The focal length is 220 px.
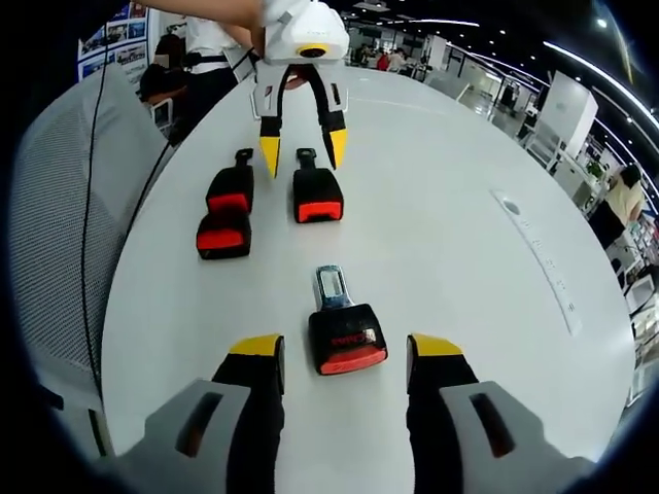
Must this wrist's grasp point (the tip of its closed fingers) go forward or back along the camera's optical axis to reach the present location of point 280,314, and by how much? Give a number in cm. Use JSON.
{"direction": "forward", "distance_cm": 3.4}

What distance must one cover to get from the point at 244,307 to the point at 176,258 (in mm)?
95

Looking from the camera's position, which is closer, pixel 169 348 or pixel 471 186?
pixel 169 348

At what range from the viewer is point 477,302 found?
0.598 ft

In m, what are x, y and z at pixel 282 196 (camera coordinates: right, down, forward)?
(-0.064, -0.058, 0.245)

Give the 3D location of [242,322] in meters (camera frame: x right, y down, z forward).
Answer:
(-0.074, 0.060, 0.150)

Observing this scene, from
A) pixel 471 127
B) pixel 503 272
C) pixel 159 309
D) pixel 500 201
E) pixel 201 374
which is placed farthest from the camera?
pixel 471 127

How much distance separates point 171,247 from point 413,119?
59.2 cm

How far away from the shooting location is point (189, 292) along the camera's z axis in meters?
0.157

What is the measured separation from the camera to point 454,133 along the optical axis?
0.485 meters

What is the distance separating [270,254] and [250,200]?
0.072 metres

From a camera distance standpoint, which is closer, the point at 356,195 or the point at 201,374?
the point at 201,374

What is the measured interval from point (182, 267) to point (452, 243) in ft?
0.948

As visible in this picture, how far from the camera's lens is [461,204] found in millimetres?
282

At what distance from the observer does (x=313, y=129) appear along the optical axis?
14.85 inches

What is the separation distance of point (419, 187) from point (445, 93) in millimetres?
1411

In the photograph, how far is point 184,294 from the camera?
0.154 metres

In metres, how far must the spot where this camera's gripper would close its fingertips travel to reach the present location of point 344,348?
0.003

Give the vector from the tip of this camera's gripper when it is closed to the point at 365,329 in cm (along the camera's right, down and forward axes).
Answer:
(1.4, -0.7, 0.8)

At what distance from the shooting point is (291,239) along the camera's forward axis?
0.677 feet

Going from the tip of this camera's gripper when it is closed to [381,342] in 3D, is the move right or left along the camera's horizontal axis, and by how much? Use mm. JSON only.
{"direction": "right", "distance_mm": 25}

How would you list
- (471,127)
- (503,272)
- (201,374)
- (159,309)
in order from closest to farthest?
(201,374)
(159,309)
(503,272)
(471,127)

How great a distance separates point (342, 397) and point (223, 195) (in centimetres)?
21.0

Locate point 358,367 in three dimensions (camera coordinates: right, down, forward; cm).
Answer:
(1.4, 8.1, 12.8)

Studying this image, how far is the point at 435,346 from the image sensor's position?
86 mm

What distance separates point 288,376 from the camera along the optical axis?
0.427ft

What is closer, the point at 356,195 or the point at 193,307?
the point at 193,307
